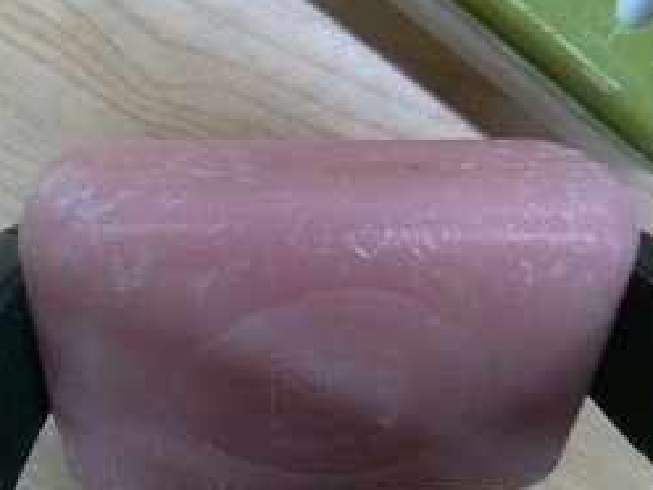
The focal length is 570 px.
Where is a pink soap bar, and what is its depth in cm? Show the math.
Position in the image: (322, 309)
Endpoints: (38, 324), (612, 320)
Apparent size = sqrt((612 - 38)^2 + (324 - 320)^2) = 574 px
True size ≈ 6.9 cm
Distance = focal length * true size / apparent size = 570 * 6.9 / 574 = 6.9 cm
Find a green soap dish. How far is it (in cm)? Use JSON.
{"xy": [643, 17], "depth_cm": 12.6}
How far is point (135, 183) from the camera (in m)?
0.06
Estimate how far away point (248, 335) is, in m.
0.07
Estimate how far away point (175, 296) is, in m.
0.06
